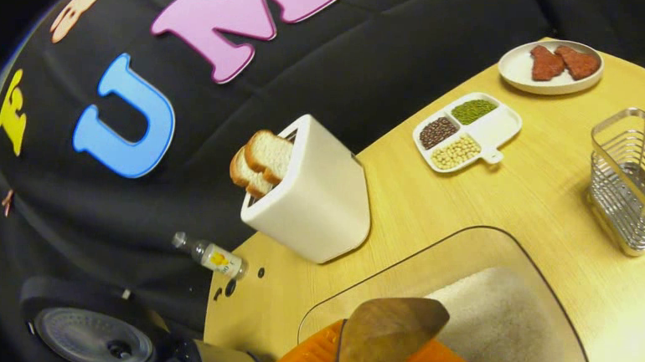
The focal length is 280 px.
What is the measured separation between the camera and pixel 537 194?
0.232 m

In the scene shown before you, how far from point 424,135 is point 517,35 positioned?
562mm

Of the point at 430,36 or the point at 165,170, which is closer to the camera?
the point at 430,36

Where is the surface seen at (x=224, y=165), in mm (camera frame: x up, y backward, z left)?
(45, -632, 241)

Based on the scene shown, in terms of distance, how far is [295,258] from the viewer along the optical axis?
1.649 ft

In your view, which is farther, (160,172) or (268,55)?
(160,172)

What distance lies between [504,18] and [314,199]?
77.5 cm

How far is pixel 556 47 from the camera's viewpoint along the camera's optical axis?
0.303 meters

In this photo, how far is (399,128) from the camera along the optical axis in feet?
1.772

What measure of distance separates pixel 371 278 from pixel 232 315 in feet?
1.397

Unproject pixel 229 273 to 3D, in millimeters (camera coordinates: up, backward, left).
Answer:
(-244, -584, 230)

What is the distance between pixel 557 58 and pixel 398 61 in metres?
0.358

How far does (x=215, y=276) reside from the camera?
0.772 m

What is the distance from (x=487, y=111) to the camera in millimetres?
367

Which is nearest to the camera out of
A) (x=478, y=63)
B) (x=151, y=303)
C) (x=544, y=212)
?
(x=544, y=212)

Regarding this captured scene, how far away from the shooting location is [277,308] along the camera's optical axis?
0.442m

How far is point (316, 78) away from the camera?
0.558 meters

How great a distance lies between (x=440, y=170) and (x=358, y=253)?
18.5 cm

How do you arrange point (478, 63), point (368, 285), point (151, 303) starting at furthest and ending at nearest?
point (151, 303)
point (478, 63)
point (368, 285)

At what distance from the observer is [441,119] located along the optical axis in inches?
17.16

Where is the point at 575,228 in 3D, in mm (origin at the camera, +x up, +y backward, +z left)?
(-48, -174, -247)

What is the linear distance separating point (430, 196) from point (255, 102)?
43.3 centimetres
